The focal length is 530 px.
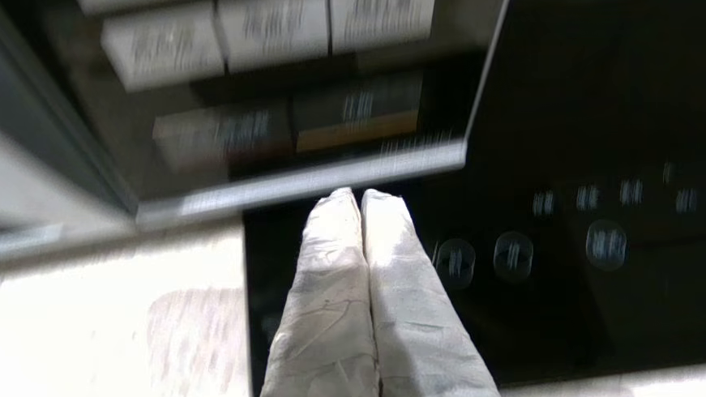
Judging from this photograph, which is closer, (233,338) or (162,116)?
(162,116)

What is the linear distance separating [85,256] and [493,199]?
15.3 centimetres

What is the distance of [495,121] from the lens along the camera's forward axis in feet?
0.682

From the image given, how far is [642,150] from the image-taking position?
0.658 feet

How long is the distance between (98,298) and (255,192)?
0.251ft

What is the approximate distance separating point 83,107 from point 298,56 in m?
0.050

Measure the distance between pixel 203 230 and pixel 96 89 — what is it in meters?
0.090

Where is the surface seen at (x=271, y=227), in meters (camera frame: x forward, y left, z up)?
(0.191, 0.030, -0.011)

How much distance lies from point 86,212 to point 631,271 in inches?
6.65

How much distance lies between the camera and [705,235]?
0.604 ft

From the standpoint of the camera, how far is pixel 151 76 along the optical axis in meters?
0.115

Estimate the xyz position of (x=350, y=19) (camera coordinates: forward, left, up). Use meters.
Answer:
(0.115, 0.001, 0.038)

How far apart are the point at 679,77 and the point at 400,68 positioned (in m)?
0.140

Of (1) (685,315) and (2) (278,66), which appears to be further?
(1) (685,315)

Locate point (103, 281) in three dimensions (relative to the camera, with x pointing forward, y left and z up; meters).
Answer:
(0.186, 0.092, -0.031)

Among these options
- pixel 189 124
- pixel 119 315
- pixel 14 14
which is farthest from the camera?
pixel 119 315

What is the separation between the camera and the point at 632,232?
186mm

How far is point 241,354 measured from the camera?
171 mm

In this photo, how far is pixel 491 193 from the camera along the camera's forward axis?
0.194 metres

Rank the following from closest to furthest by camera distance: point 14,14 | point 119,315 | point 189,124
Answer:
point 14,14 → point 189,124 → point 119,315

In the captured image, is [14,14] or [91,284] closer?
[14,14]

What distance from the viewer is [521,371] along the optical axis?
0.537 ft

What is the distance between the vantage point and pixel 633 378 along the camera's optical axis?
0.539ft
